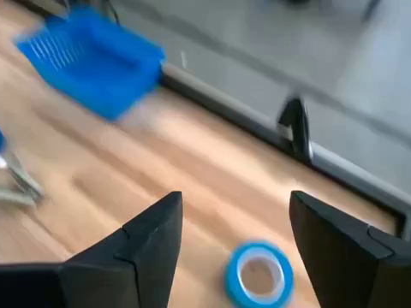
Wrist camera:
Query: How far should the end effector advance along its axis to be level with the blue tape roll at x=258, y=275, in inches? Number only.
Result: 4.4
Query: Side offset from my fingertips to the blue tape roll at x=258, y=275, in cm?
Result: 3.3 to the right
